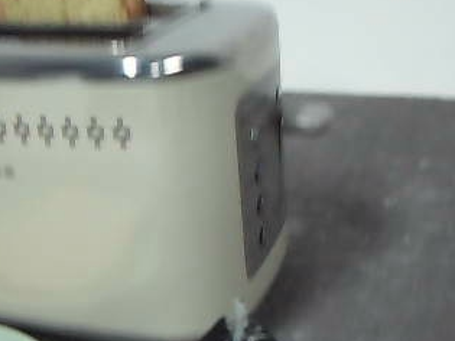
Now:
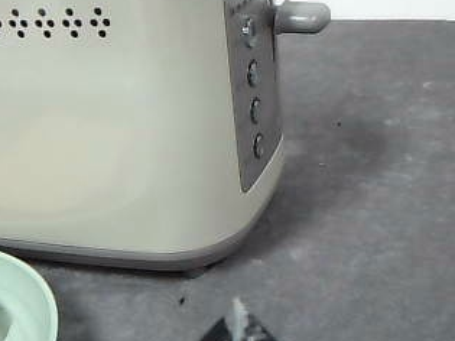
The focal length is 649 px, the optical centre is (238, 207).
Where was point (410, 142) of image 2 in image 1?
[408, 223]
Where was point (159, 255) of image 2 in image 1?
[167, 338]
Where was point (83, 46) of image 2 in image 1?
[104, 150]
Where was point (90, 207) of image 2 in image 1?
[103, 292]
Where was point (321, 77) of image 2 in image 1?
[323, 153]
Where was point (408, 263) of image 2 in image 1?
out of view
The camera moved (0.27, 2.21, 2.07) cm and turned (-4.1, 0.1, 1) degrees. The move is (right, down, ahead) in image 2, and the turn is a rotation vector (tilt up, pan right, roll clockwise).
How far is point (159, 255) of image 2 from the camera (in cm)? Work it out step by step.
Same point in image 1: (167, 338)
Lens distortion: small
With the camera's turn undone = (167, 338) rotated by (4.1, -0.1, -1) degrees = (169, 292)
Shift in y = 292 - 255 = 37 px
Pixels from centre = 292 - 207 = 85 px
Depth = (focal length × move down - pixels from centre × move ahead) / shift = (649 × 2.21 - 85 × 2.07) / 37 = (1434.29 - 175.95) / 37 = 1258.34 / 37 = 34.0 cm
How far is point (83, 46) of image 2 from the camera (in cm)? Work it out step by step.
Same point in image 1: (104, 150)
Lens distortion: small
With the camera's turn undone = (104, 150) rotated by (4.1, -0.1, -1) degrees = (100, 105)
Shift in y = 105 - 46 = 59 px
Pixels from centre = 105 - 207 = -102 px
Depth = (focal length × move down - pixels from centre × move ahead) / shift = (649 × 2.21 - (-102) × 2.07) / 59 = (1434.29 - (-211.14)) / 59 = 1645.43 / 59 = 27.9 cm
